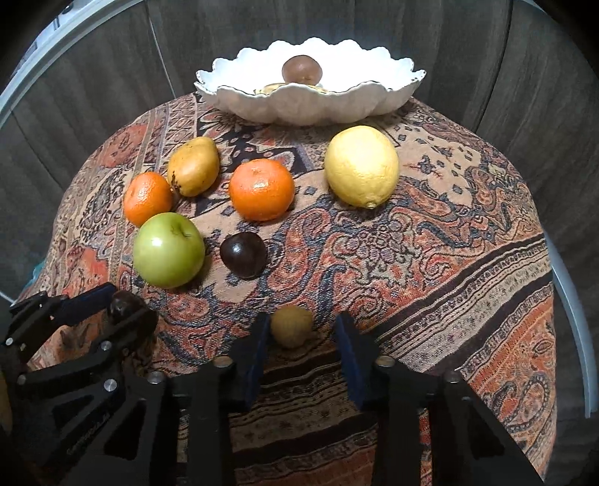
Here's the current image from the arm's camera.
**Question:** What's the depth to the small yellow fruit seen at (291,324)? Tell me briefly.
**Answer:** Around 0.108 m.

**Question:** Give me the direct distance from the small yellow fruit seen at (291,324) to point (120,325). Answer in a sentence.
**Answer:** The distance is about 0.103 m.

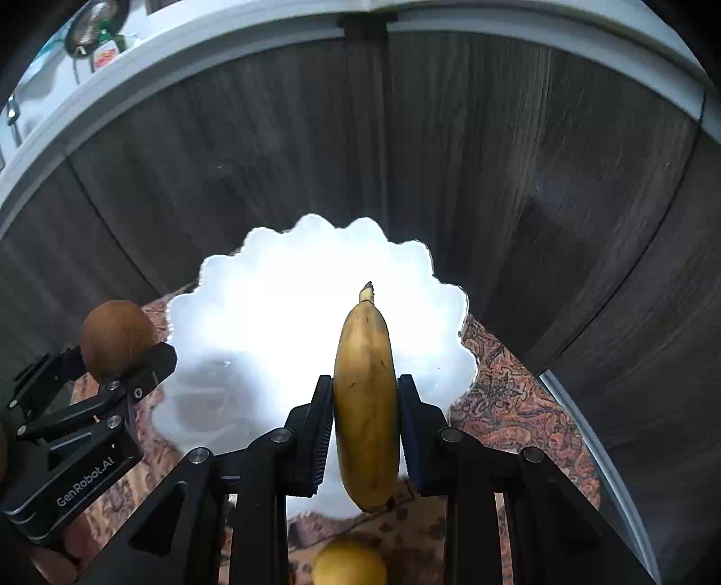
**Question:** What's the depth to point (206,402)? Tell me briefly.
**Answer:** Around 0.224 m.

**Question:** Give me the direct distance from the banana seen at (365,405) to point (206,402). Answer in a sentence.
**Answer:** The distance is about 0.202 m.

